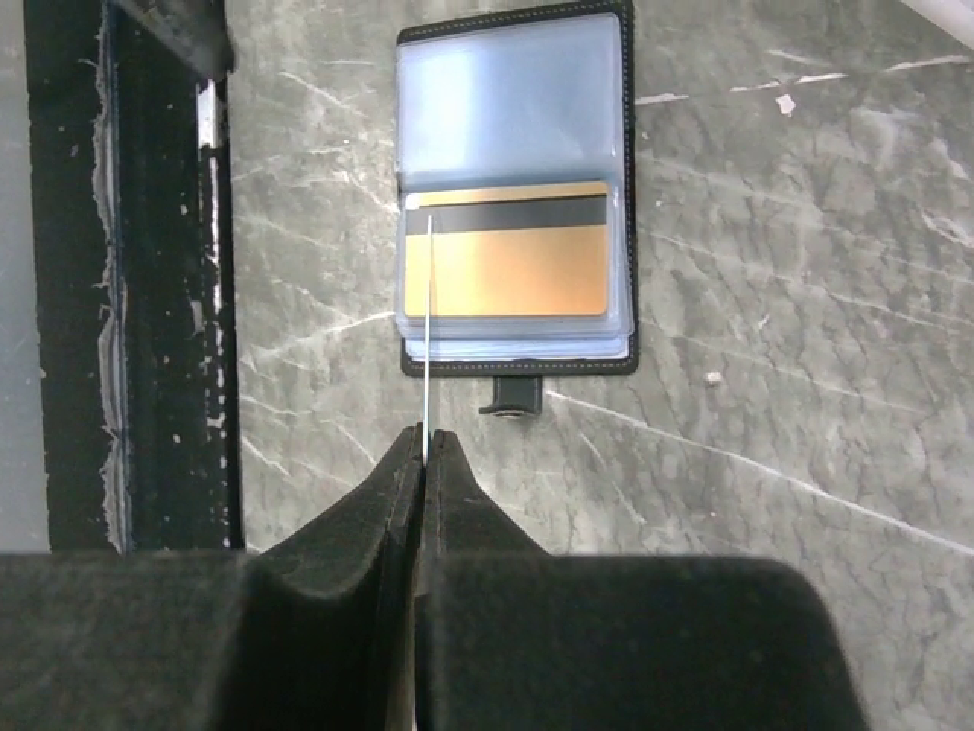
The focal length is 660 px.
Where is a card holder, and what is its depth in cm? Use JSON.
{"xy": [515, 79], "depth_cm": 27.4}
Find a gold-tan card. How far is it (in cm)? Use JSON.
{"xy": [519, 235], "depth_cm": 27.4}
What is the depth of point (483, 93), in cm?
27.8
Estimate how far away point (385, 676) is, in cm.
6.1
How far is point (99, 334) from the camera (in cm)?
34.8
